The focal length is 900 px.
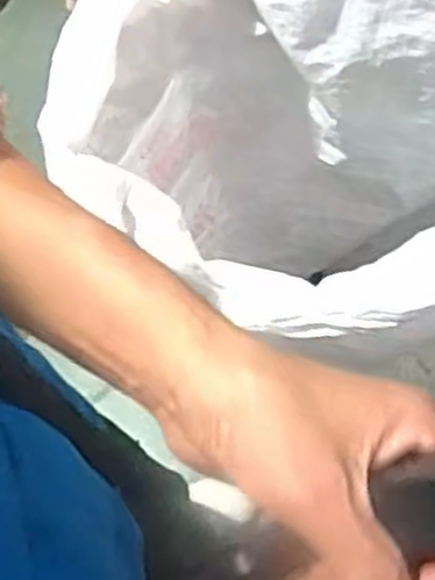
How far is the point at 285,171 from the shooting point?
87.6cm

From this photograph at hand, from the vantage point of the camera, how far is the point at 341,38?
2.049 feet

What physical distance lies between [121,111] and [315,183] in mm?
268

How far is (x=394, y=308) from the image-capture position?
421mm

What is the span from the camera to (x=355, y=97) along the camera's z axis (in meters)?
0.666

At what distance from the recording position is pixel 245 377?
300 mm

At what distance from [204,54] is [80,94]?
5.81 inches

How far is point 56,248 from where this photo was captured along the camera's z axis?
12.85 inches

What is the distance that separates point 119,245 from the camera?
1.092 ft

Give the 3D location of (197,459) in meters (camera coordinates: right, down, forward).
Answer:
(-0.007, 0.061, 0.328)

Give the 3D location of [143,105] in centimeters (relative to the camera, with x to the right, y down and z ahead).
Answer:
(-5.6, -14.1, 68.6)

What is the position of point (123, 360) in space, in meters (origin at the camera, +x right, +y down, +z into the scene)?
(-0.033, 0.025, 0.326)

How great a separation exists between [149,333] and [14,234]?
0.062 m

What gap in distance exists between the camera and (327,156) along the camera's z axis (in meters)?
0.766

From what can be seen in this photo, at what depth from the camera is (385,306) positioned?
0.425 meters
